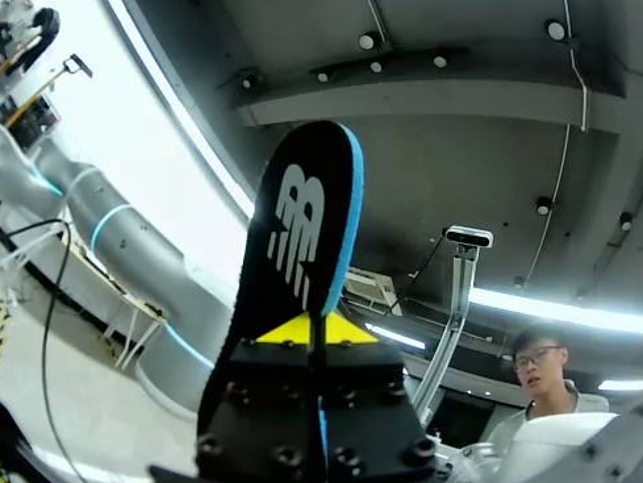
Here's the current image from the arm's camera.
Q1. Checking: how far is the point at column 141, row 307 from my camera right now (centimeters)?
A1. 233.7 cm.

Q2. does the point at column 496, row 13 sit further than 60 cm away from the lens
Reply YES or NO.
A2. YES.

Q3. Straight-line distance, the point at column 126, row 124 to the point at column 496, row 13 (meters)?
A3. 3.428 m.

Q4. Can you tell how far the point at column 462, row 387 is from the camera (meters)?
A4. 4.787 m.

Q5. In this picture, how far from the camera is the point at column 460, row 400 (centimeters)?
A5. 488.9 cm.

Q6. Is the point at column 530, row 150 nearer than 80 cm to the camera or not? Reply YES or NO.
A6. NO.

